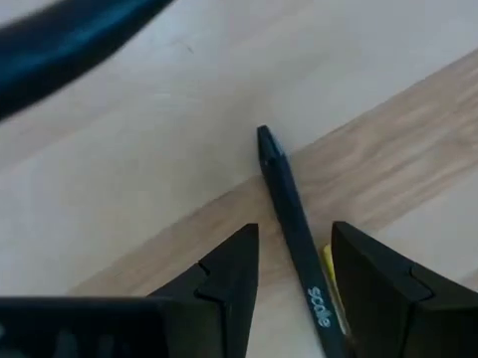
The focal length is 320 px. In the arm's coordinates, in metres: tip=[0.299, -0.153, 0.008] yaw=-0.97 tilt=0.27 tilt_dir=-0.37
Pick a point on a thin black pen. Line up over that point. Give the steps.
Thin black pen: at (290, 214)
Spot straight below the gripper: (287, 226)
Error right in the picture ≈ 0.001 m
Error up in the picture ≈ 0.004 m
Picture right, in the arm's axes = (cos(yaw), sin(yaw)) = (cos(-0.97), sin(-0.97)) = (0.565, -0.825)
Picture up, in the arm's axes = (-sin(yaw), cos(yaw)) = (0.825, 0.565)
Move = error right · picture right + error up · picture up = 0.001 · (0.565, -0.825) + 0.004 · (0.825, 0.565) = (0.004, 0.001) m
Goal = tip + move = (0.299, -0.153) + (0.004, 0.001) = (0.303, -0.152) m
Distance to move = √(0.004² + 0.001²) = 0.004 m
Lined up already (within 0.02 m)? 0.004 < 0.02, so yes
